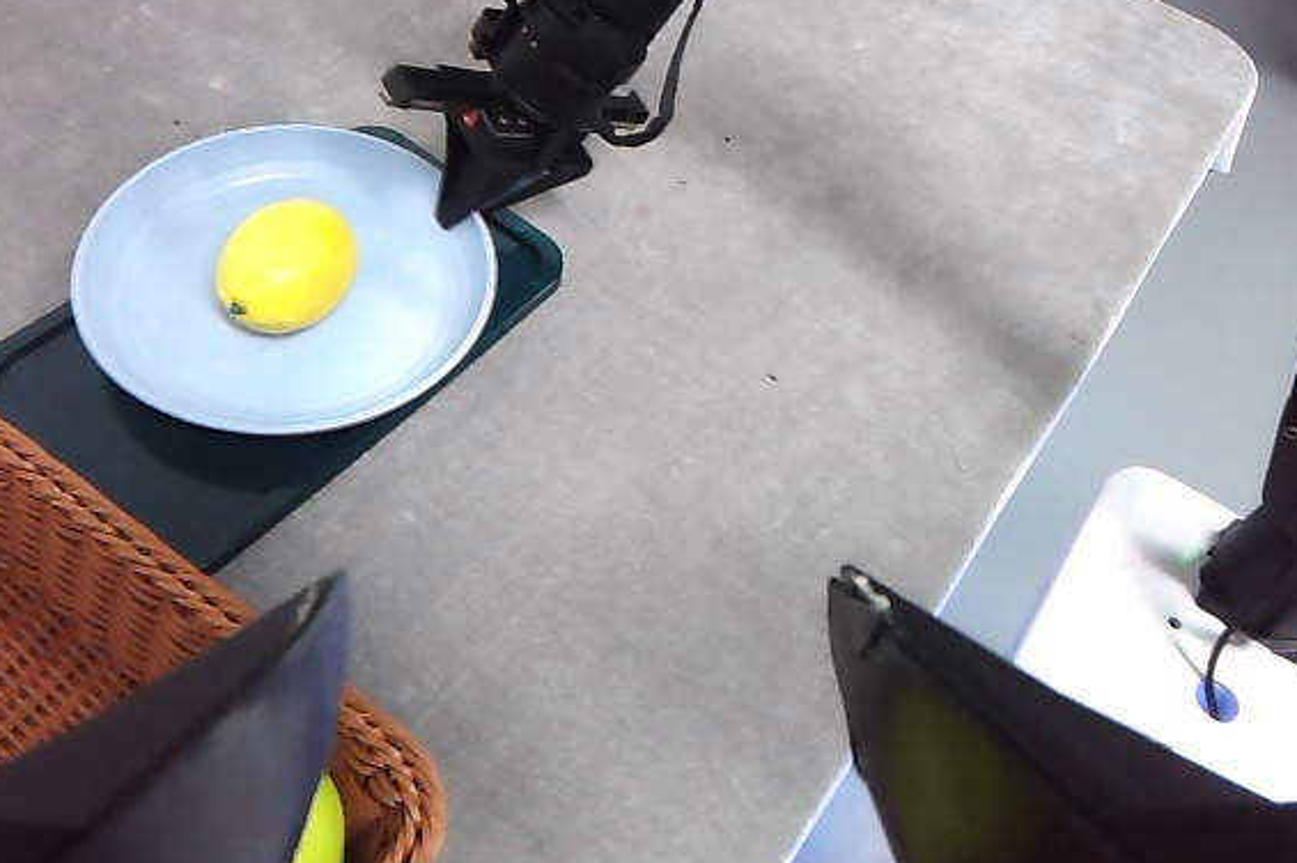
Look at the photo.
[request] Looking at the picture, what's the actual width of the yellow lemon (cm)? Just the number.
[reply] 6.5
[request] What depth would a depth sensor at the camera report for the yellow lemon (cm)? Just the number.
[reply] 49.2
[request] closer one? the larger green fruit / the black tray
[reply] larger green fruit
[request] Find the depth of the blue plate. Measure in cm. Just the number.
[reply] 52.6
